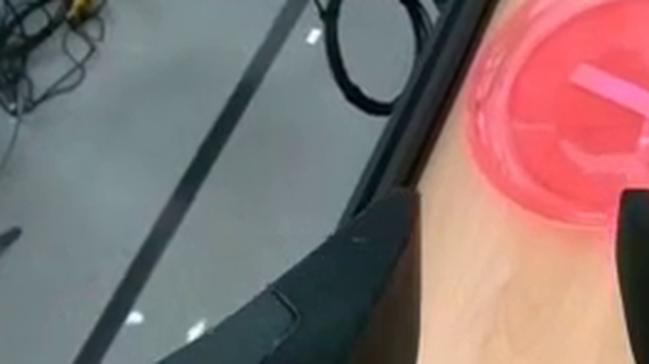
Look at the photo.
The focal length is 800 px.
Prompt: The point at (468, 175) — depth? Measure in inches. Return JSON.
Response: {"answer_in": 15.2}

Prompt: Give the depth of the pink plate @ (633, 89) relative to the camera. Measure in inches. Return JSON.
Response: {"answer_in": 14.1}

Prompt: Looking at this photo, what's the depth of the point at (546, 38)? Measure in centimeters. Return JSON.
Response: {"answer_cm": 39.8}

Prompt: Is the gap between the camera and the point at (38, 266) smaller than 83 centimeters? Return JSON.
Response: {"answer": false}

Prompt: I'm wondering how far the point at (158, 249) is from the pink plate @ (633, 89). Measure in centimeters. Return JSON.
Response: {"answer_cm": 159.6}

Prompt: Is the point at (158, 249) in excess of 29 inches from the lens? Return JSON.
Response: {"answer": true}

